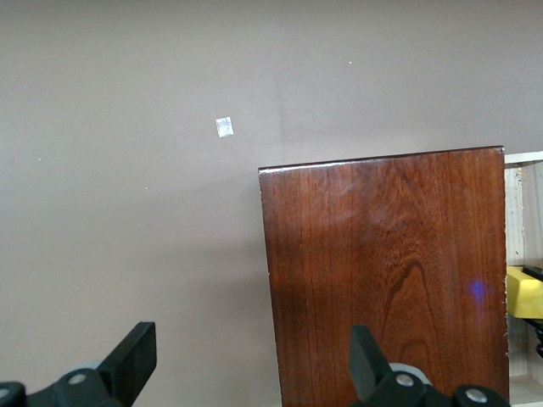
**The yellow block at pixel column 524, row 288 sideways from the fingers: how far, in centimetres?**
Right 30.9 centimetres

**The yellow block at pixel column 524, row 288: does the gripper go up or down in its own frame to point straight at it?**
Down

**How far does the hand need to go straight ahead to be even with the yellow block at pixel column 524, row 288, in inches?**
About 8.7 inches

